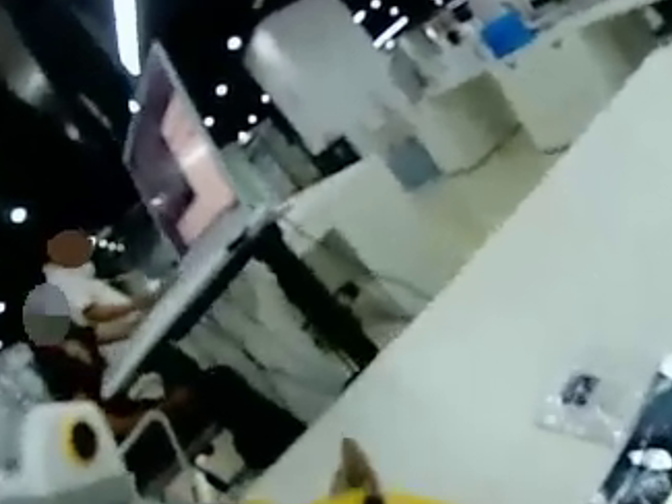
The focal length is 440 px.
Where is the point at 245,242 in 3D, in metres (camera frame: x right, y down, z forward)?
(-0.095, -0.011, 0.449)

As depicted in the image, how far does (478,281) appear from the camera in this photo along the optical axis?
1.394 feet

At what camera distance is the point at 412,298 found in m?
2.05

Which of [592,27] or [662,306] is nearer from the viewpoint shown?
[662,306]

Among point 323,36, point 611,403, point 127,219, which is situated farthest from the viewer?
point 127,219

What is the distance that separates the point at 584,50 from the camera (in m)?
1.89

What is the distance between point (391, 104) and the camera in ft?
13.38

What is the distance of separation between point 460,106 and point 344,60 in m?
1.41

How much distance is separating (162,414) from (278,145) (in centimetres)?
349.8

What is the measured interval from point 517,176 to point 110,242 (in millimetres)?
4021

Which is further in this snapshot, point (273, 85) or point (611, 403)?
point (273, 85)

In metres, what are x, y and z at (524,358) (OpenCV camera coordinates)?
(0.137, 0.076, 0.288)

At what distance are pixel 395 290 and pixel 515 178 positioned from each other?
4.236 ft

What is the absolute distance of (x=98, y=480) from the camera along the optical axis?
181mm

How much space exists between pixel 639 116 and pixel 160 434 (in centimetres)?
155.2

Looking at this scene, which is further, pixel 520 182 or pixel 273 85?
pixel 273 85

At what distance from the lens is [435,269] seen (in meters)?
2.10

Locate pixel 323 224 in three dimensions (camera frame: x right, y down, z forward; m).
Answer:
(-0.056, -0.125, 1.926)

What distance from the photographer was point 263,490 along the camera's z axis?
36.5cm

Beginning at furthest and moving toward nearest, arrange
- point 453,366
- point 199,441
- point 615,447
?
point 199,441
point 453,366
point 615,447

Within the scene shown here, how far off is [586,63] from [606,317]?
2.32 m

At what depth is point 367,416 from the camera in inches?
14.27

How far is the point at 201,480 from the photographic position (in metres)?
1.55
